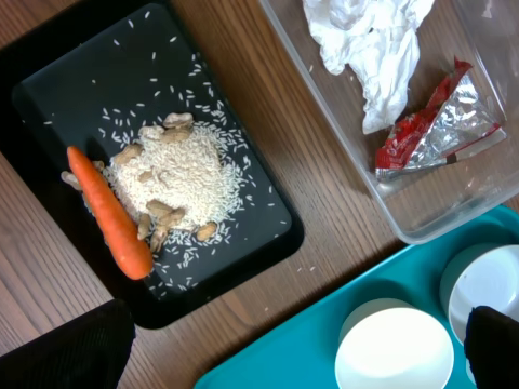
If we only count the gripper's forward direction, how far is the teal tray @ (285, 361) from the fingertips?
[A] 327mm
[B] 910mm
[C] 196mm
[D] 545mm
C
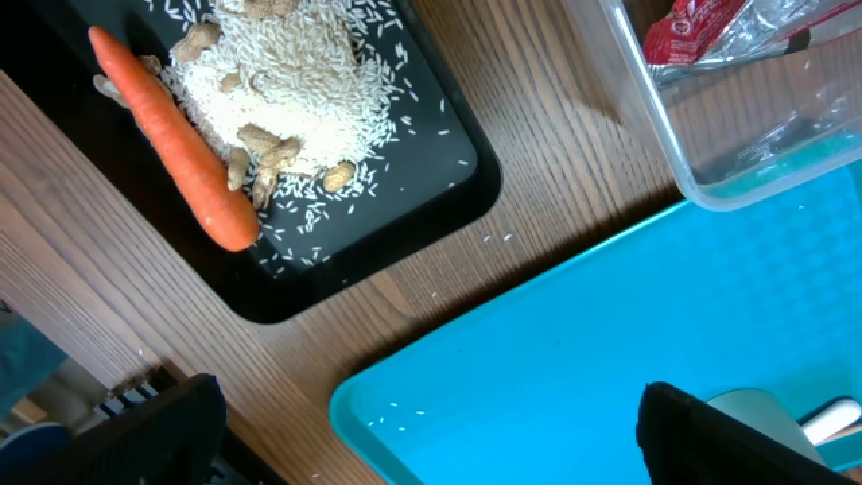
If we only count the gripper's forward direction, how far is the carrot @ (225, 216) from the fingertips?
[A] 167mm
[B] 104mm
A
